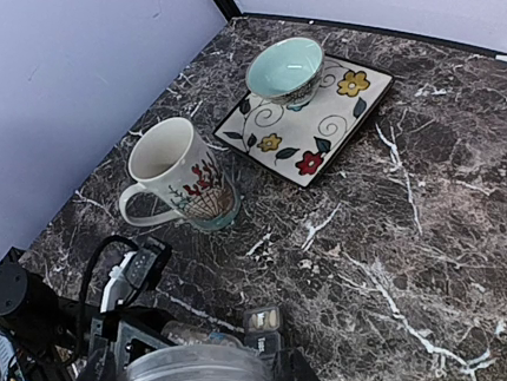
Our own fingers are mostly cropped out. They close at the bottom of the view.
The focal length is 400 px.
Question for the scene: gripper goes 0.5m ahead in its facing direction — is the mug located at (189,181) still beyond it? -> No
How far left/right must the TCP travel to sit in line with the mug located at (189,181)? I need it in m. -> 0.008m to the left
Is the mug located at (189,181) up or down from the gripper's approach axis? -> Down
